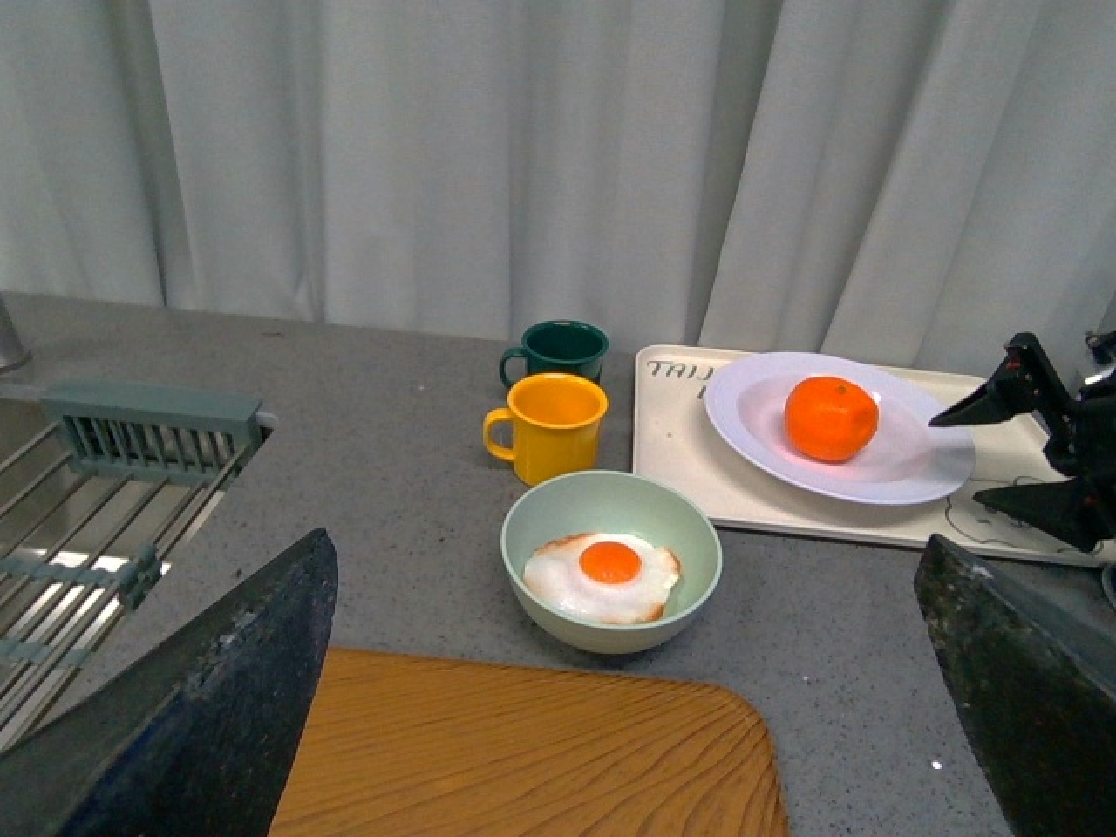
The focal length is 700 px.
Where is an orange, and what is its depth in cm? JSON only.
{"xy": [830, 417], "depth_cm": 56.3}
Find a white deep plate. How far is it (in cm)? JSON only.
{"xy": [916, 462], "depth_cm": 60.4}
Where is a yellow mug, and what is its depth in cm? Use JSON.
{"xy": [544, 431], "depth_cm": 51.6}
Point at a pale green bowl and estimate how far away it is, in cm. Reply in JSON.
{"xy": [586, 501], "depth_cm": 48.3}
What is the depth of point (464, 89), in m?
0.624
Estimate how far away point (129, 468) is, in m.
0.653
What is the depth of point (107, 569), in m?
0.538
